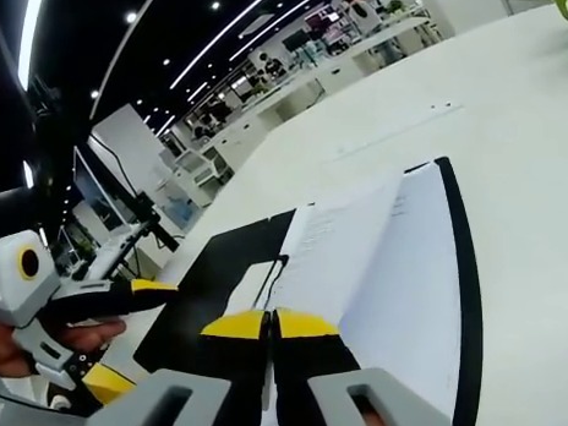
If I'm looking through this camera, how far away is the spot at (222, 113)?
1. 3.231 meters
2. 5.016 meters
2. 5.016 meters
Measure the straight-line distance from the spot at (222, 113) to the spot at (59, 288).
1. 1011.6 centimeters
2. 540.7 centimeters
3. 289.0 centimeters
2. 540.7 centimeters
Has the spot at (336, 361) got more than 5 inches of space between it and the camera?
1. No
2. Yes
1. No
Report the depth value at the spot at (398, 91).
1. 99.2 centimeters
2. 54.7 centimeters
2. 54.7 centimeters
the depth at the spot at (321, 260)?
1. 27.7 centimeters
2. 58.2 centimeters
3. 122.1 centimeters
1. 27.7 centimeters
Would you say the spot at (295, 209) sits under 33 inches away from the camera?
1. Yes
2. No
1. Yes
